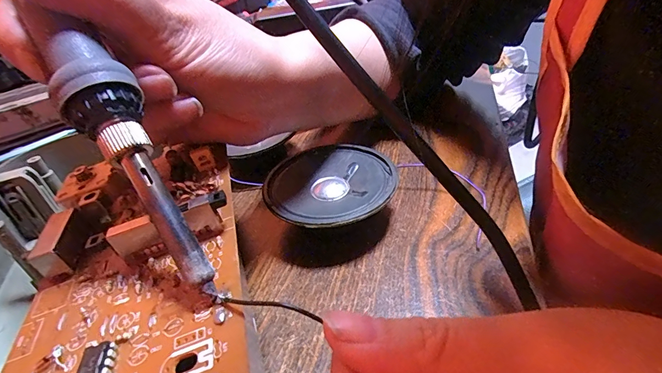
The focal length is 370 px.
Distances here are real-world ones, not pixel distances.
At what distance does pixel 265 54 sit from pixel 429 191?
0.415 ft

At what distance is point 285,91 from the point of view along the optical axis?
6.65 inches

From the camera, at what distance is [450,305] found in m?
0.163

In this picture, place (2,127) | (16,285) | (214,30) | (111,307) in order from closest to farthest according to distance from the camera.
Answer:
(111,307) < (214,30) < (16,285) < (2,127)

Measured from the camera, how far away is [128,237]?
0.121 metres

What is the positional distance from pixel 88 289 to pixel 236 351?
63 millimetres

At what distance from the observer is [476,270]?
17.6 centimetres

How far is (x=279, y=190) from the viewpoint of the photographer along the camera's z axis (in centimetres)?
21.1

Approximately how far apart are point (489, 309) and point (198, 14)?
0.167 meters

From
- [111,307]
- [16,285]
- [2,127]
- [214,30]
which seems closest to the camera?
[111,307]

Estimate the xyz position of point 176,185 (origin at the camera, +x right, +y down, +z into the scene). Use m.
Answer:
(-0.060, 0.000, 0.147)

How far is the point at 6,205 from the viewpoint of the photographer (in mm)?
197

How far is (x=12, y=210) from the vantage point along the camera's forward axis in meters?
0.199

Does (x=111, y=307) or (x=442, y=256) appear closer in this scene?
(x=111, y=307)

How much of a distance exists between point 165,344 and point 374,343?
0.056 meters

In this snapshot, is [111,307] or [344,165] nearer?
[111,307]

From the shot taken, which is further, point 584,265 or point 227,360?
point 584,265

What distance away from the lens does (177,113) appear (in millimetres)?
140

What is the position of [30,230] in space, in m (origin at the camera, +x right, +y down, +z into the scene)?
(-0.166, 0.024, 0.207)

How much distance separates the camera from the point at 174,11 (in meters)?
0.134

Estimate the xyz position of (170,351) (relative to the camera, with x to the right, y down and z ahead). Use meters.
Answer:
(-0.041, 0.042, 0.096)

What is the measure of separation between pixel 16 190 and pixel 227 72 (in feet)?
0.463
